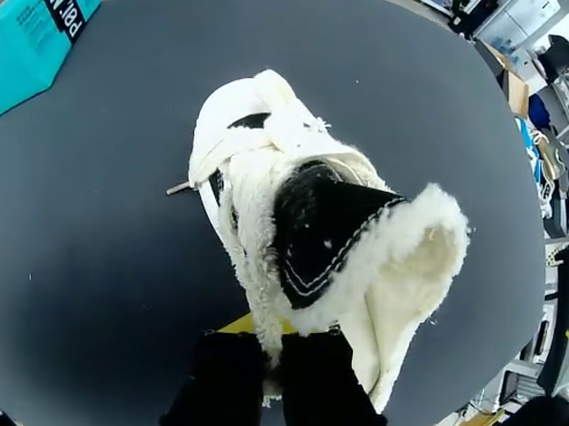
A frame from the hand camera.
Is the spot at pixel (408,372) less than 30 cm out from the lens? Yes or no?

yes

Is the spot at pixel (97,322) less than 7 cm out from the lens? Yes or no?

no

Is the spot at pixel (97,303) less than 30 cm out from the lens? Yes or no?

yes

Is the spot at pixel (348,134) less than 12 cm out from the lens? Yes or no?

no

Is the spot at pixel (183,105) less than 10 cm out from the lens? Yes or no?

no

